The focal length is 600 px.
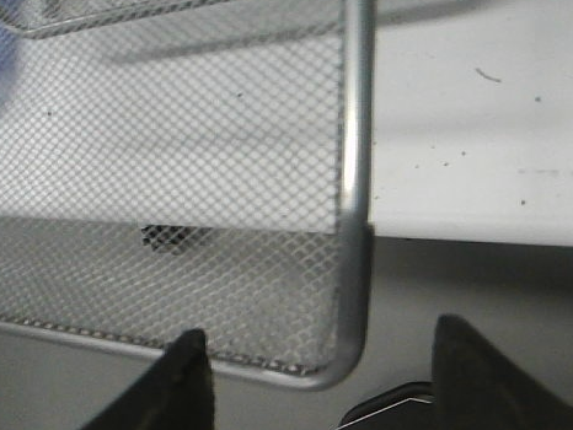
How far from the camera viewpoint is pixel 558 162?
0.209 m

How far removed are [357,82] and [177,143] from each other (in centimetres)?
20.9

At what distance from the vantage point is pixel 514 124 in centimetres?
21.8

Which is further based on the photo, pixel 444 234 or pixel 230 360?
pixel 444 234

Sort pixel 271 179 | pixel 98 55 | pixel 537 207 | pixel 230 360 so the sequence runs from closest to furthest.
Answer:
pixel 230 360
pixel 537 207
pixel 271 179
pixel 98 55

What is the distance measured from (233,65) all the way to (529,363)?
742 mm

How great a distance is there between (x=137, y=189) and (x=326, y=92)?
0.121 m

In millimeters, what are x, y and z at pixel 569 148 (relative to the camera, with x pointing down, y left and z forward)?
(-23, -99, 207)

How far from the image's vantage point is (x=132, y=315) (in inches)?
8.58

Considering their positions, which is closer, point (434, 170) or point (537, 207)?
point (537, 207)

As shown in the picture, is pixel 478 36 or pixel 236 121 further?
pixel 236 121

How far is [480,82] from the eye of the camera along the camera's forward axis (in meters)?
0.226

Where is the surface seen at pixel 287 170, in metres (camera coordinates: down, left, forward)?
(-0.020, 0.000, 0.273)

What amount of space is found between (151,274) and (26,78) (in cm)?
19.4

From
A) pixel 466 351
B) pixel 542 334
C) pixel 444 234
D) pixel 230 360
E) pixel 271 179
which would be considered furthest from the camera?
pixel 542 334

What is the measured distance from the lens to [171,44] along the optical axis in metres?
0.317

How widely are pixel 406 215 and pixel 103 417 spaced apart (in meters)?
0.175

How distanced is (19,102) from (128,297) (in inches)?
8.20

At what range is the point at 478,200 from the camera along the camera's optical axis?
0.224m

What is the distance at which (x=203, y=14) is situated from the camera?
12.03 inches

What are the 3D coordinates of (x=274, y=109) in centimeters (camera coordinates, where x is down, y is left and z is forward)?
(-4.9, 0.5, 27.9)

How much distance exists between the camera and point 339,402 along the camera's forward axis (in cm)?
105.7

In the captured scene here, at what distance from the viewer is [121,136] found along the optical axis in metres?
0.333
